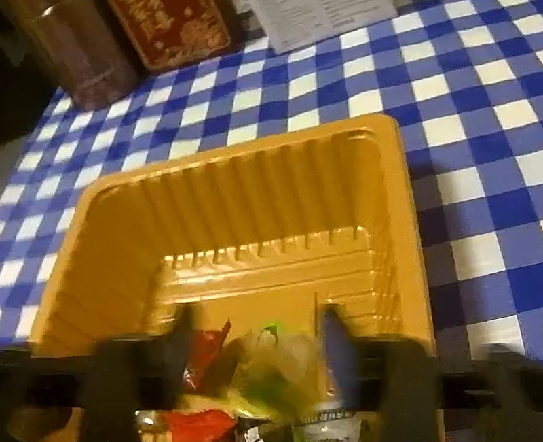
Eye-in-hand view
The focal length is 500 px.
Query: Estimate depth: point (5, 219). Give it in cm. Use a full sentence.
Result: As far as I can tell, point (5, 219) is 49cm from the camera.
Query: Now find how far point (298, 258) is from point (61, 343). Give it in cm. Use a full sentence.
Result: The straight-line distance between point (61, 343) and point (298, 258) is 16cm.
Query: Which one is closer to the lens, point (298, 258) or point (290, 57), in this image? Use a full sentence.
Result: Of point (298, 258) and point (290, 57), the lower depth value goes to point (298, 258).
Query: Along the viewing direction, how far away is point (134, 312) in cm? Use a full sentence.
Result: Relative to the camera, point (134, 312) sits at a depth of 33cm.
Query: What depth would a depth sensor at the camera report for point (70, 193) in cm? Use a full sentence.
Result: The estimated depth of point (70, 193) from the camera is 48cm.
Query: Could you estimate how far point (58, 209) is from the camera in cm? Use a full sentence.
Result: Measured from the camera, point (58, 209) is 47cm away.
